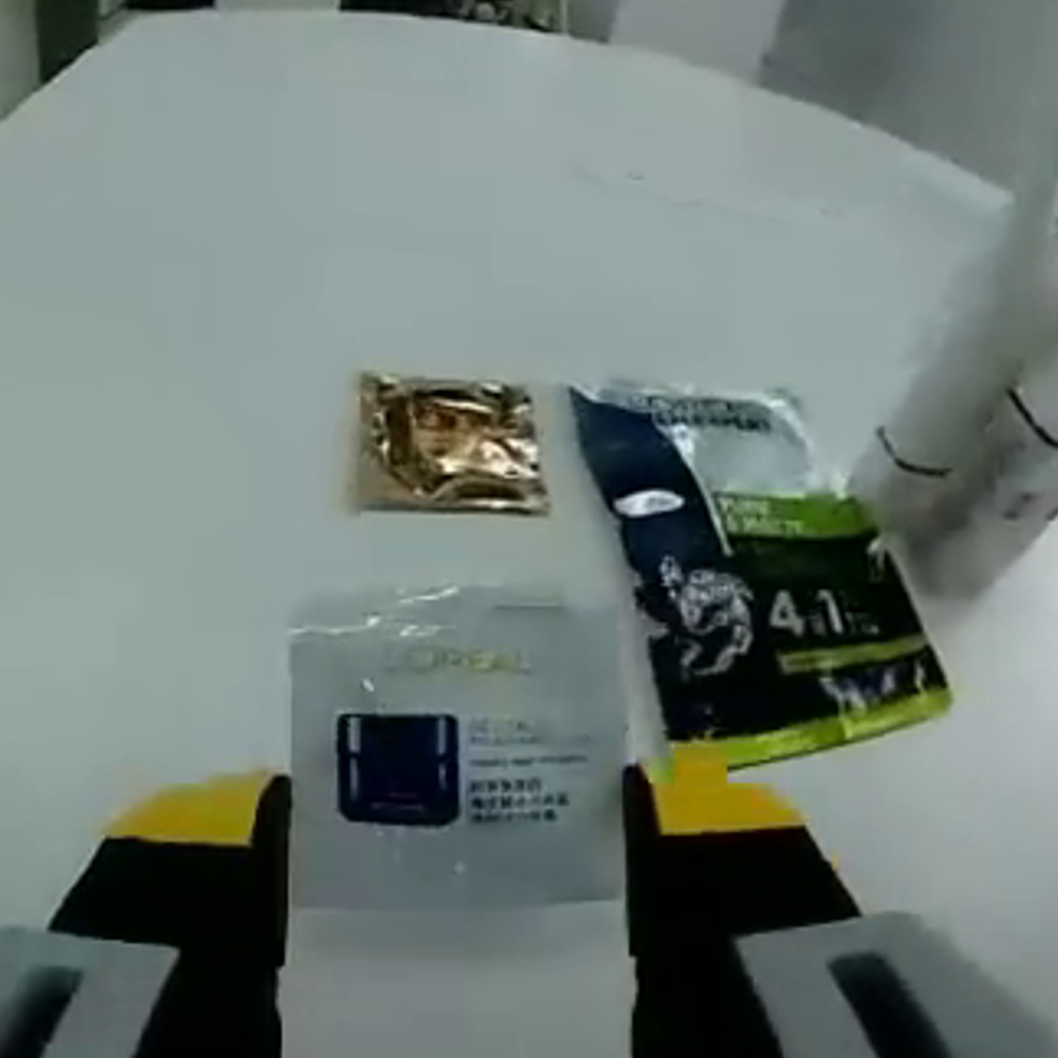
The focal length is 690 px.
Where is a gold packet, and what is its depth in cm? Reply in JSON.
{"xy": [450, 440], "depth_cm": 24.0}
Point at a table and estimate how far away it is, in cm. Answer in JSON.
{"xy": [21, 450], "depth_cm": 20.7}
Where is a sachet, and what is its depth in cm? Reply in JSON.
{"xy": [453, 745], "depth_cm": 10.9}
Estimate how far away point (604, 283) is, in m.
0.337
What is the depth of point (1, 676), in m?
0.152
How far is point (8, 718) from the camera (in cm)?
14.4
